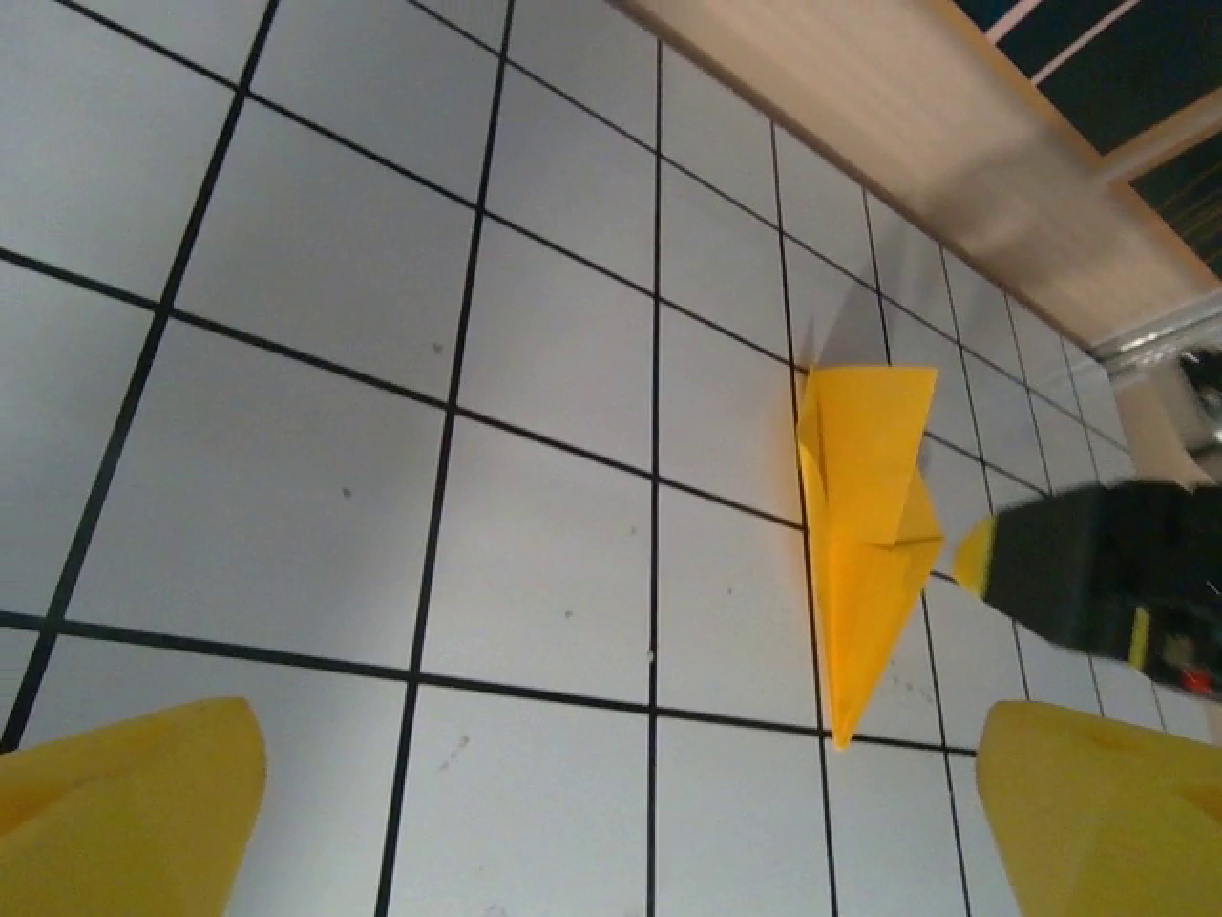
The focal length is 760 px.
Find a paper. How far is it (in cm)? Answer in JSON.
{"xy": [875, 535], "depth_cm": 37.9}
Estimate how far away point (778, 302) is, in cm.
44.7
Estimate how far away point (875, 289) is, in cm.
52.6
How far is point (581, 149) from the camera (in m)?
0.385
